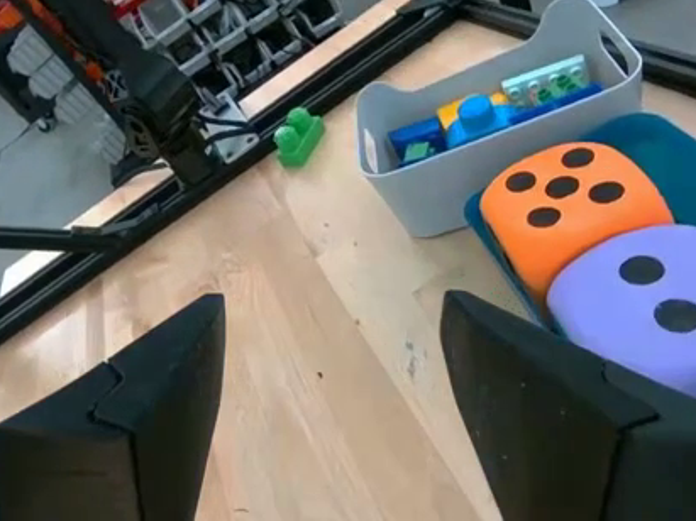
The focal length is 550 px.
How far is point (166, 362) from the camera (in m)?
0.073
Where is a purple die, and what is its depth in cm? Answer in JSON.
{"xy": [666, 300], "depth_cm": 23.2}
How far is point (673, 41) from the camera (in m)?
1.645
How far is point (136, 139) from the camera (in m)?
0.632
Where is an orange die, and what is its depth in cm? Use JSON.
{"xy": [574, 197], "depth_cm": 29.1}
